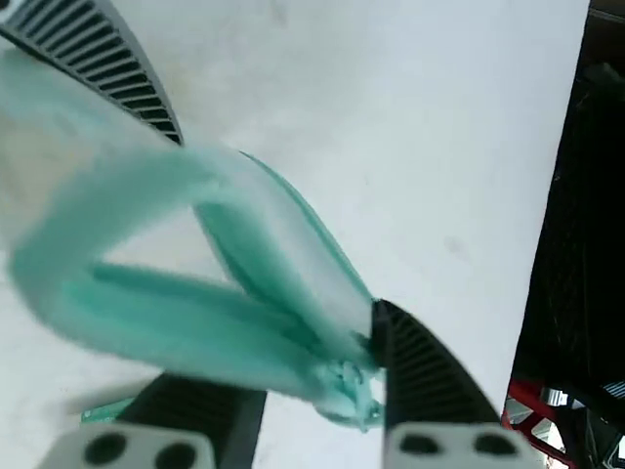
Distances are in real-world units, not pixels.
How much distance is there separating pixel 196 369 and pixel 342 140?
234 millimetres

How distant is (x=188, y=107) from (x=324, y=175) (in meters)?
0.098

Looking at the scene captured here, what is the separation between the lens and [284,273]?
0.375ft

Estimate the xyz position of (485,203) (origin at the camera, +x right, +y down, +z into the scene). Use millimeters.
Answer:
(139, -27, 375)

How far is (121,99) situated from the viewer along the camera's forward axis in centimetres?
12.4

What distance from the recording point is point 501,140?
0.366 m

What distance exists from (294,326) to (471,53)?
29.8 centimetres

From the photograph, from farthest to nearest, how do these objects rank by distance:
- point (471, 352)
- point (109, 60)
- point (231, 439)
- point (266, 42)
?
point (471, 352)
point (266, 42)
point (109, 60)
point (231, 439)

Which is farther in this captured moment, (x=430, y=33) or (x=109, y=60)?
(x=430, y=33)

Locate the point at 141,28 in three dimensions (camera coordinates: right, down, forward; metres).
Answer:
(-0.097, -0.111, 0.238)

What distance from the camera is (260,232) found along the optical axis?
0.114 metres

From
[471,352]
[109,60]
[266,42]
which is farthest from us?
[471,352]

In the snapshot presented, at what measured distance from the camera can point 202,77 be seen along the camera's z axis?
0.845 feet

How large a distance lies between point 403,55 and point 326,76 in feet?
0.205

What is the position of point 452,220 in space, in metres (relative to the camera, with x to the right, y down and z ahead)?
(0.108, -0.012, 0.364)

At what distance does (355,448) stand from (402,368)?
1.039ft

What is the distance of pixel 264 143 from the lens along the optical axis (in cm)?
28.2

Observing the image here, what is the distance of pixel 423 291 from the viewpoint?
36.8cm

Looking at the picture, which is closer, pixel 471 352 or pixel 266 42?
pixel 266 42

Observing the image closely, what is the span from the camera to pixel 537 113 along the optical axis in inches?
14.77

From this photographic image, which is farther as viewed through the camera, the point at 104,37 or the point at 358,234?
the point at 358,234

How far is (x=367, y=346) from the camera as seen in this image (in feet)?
0.369

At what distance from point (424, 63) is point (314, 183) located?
0.391ft
